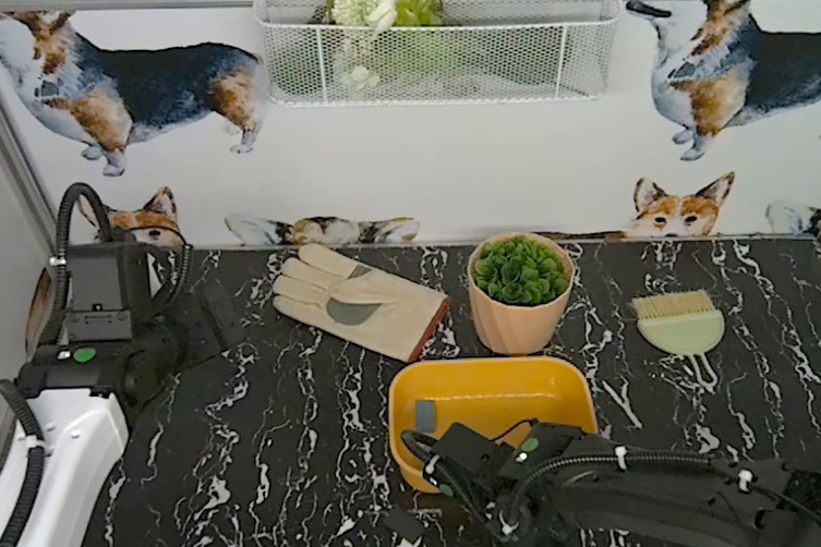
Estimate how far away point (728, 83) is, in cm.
108.5
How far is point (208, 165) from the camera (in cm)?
116.2
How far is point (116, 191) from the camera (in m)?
1.175
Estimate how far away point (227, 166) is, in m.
1.162
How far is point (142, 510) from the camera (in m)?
0.969
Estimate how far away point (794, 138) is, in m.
1.142
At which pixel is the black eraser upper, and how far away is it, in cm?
(399, 519), 96.0 cm
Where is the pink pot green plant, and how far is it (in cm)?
(520, 284), 104.3 cm
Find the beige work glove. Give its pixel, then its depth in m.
(322, 288), 1.174 m
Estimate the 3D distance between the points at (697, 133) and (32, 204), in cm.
94.9
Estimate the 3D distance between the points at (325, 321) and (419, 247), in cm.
20.4
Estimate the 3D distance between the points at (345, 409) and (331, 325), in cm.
13.3
